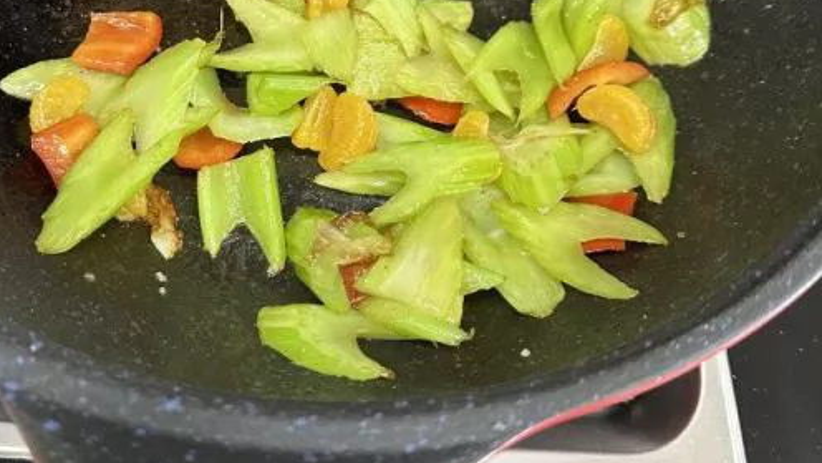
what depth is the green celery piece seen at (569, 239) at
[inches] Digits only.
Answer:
18.8
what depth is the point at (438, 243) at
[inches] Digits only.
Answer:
18.5
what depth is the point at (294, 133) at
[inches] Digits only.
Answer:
20.3
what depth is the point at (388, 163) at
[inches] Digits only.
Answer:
19.5
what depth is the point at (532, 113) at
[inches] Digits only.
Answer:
20.0
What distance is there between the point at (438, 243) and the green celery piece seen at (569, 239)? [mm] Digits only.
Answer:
37
